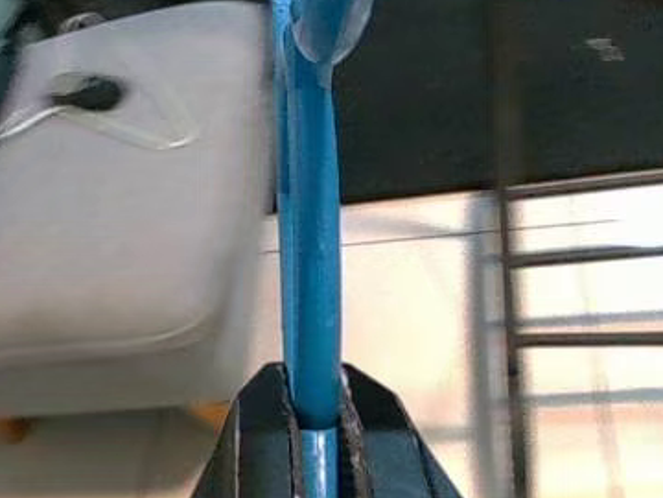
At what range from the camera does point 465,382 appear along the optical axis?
3.106 ft

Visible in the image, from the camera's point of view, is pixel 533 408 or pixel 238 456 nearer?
pixel 238 456

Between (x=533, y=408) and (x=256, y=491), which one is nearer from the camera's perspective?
(x=256, y=491)

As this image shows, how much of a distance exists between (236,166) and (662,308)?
0.543 meters

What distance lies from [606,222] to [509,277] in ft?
0.986

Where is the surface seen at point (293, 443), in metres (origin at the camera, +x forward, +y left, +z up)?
(0.083, 0.004, -0.022)

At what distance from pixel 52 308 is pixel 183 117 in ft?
0.850

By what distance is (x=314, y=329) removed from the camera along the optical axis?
88 millimetres

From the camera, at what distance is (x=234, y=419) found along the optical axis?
8.5cm

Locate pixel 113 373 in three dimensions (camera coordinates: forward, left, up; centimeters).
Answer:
(76.9, 23.2, -13.2)

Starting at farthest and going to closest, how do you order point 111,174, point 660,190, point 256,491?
point 660,190 → point 111,174 → point 256,491

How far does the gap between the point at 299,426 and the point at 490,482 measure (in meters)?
0.813

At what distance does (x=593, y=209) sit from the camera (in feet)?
3.554

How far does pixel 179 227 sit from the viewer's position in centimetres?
72.1

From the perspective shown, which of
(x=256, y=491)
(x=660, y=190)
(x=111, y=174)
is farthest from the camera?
(x=660, y=190)

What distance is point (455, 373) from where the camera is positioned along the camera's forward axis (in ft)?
3.144

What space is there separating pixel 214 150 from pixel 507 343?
36.2 centimetres

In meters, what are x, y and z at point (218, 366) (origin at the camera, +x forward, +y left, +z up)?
(0.775, 0.120, -0.123)

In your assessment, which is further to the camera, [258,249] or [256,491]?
[258,249]

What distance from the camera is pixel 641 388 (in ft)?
2.885

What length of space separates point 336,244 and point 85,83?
851mm

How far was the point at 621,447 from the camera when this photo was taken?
0.837 metres

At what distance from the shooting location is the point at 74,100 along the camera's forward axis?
2.826 ft
